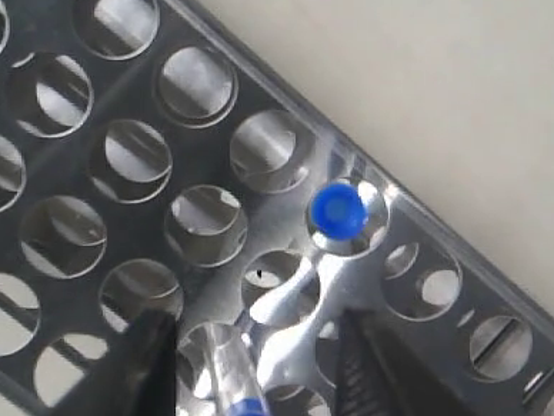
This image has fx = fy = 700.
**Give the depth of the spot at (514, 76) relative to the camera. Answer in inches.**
10.6 in

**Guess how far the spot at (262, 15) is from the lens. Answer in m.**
0.260 m

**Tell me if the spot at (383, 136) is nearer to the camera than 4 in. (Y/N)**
N

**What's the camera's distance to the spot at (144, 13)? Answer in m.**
0.174 m

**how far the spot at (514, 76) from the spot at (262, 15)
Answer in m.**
0.099 m

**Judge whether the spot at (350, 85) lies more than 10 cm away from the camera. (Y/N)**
Y

